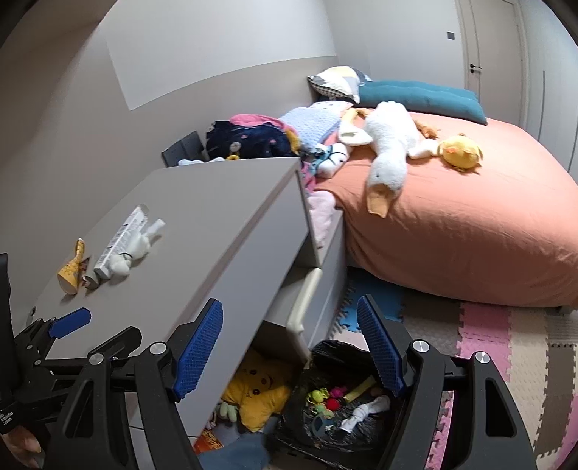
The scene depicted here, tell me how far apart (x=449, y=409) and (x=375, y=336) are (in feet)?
2.96

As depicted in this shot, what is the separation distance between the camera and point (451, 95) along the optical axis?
4.044ft

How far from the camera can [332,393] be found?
26.56 inches

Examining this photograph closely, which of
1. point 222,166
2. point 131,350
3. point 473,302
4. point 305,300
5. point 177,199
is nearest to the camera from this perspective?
point 131,350

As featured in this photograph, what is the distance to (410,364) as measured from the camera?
66 millimetres

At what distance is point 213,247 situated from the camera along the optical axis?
0.28 metres

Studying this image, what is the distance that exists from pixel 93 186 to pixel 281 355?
78.1cm

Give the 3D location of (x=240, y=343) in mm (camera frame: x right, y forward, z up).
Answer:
(-75, 326, -167)

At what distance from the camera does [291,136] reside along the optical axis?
2.349 feet

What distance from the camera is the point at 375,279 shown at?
102.4 cm

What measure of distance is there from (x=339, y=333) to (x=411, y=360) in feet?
3.00

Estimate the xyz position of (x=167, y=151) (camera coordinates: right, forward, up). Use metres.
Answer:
(-0.397, 0.649, 0.276)

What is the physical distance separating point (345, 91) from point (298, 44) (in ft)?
1.72

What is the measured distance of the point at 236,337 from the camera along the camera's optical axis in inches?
12.49

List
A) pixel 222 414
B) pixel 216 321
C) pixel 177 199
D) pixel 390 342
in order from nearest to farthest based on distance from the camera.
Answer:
pixel 390 342 < pixel 216 321 < pixel 177 199 < pixel 222 414

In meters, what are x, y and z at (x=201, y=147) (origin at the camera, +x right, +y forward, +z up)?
(-0.323, 0.775, 0.324)

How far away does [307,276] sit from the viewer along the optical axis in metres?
0.61

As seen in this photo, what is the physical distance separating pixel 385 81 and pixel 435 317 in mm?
1816

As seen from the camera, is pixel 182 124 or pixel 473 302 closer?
pixel 182 124

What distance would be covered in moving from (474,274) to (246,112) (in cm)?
119.7

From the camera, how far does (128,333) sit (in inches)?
5.23

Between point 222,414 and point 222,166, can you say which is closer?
point 222,166
